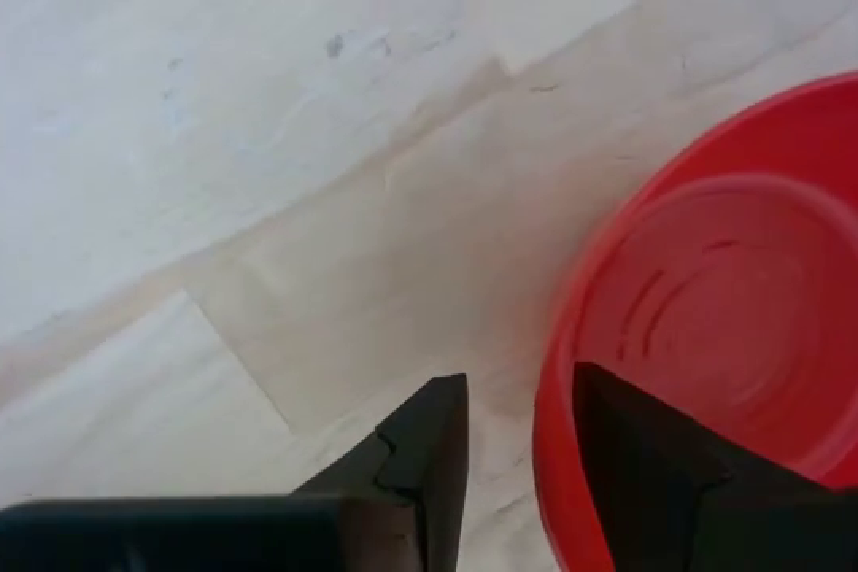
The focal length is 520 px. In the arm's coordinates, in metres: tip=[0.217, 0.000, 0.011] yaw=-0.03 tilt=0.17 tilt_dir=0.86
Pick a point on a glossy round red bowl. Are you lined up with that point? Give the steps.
Glossy round red bowl: pixel (847, 148)
Where the gripper would land: (502, 354)
Offset right in the picture ≈ 0.072 m
Offset up in the picture ≈ 0.047 m
Picture right, in the arm's axes = (cos(yaw), sin(yaw)) = (cos(-0.03), sin(-0.03)) = (1.000, -0.030)
Picture up, in the arm's axes = (-sin(yaw), cos(yaw)) = (0.030, 1.000)
Move = offset right × picture right + offset up × picture up = 0.072 × (1.000, -0.030) + 0.047 × (0.030, 1.000) = (0.073, 0.045) m
New position = tip + move = (0.217, 0.000) + (0.073, 0.045) = (0.290, 0.045) m
Length of the move = √(0.073² + 0.045²) = 0.086 m
Lined up (within 0.02 m)? 0.086 ≥ 0.02, so no
